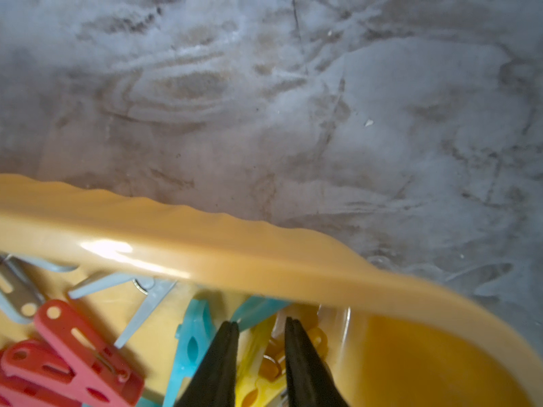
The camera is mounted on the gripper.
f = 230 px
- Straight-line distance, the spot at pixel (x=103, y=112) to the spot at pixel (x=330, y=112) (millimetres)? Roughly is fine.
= 92
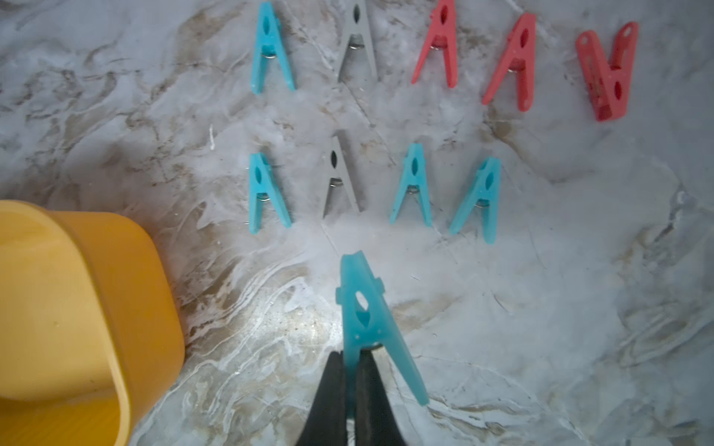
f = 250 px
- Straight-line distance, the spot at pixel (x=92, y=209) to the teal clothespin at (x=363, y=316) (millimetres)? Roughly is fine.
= 251
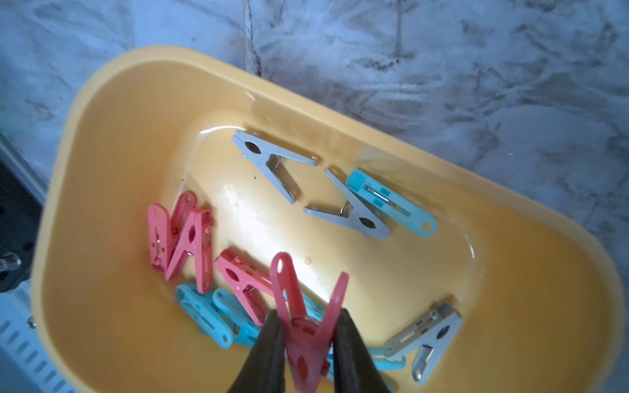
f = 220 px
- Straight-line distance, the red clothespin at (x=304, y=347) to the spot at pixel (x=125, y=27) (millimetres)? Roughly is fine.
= 216
